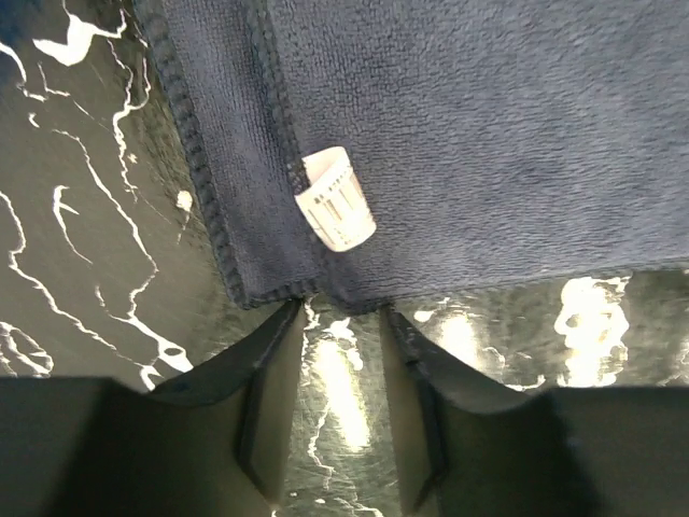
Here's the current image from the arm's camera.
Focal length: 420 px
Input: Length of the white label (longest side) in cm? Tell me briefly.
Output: Roughly 3.1 cm.
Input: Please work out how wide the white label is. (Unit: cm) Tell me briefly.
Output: Around 1.8 cm across.
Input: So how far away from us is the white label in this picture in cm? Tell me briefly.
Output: Around 11.8 cm.
